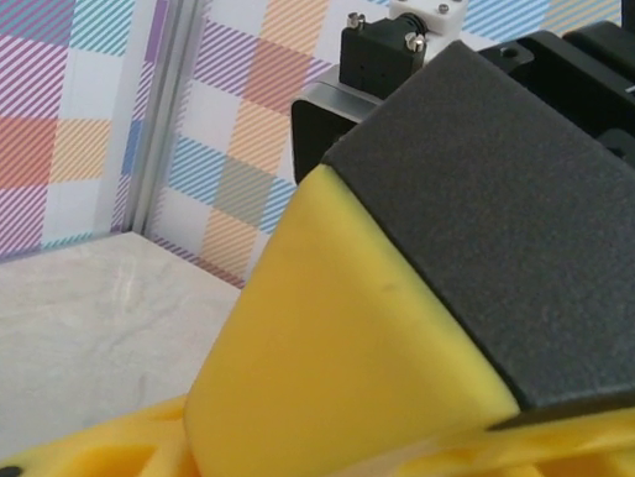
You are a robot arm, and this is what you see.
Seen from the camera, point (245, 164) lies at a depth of seven hundred forty millimetres.
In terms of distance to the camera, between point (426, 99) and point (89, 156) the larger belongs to point (89, 156).
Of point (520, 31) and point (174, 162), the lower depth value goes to point (520, 31).
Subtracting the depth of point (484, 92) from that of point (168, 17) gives six hundred thirty-eight millimetres.
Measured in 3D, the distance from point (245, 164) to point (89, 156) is two hundred seventeen millimetres.
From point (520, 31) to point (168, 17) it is four hundred eighty-three millimetres.
